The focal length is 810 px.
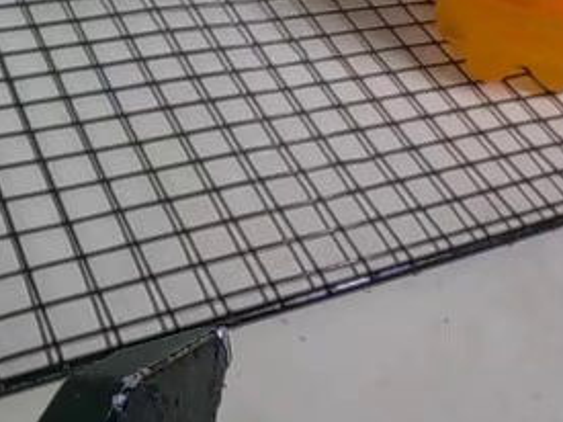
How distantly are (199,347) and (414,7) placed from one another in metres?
0.240

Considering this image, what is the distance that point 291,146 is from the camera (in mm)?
242

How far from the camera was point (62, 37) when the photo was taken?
270 mm

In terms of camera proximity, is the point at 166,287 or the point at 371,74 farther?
the point at 371,74

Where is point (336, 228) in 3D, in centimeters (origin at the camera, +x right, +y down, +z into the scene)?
(1.5, 0.5, 21.8)

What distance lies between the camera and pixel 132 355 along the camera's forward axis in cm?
9.1

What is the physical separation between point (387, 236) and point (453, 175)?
0.037 m

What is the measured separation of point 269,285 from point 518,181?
88 mm

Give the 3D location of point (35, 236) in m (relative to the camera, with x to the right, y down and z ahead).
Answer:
(-0.058, 0.007, 0.208)

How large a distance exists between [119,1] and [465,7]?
0.115 m

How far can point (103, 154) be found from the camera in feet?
0.763

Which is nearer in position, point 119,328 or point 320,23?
point 119,328

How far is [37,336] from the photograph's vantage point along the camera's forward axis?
185 millimetres

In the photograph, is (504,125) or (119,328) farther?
(504,125)

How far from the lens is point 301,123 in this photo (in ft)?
0.821

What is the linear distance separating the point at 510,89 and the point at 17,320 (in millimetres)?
176

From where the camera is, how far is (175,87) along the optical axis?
258mm

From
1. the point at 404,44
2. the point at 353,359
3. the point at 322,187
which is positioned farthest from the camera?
the point at 404,44

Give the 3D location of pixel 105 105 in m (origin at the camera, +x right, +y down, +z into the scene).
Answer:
(-0.049, -0.030, 0.248)

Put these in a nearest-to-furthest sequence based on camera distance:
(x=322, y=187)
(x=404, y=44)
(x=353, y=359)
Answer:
(x=353, y=359) < (x=322, y=187) < (x=404, y=44)

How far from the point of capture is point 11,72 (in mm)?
256

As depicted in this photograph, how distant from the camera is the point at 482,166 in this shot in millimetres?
243

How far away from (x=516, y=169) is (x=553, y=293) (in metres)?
0.053
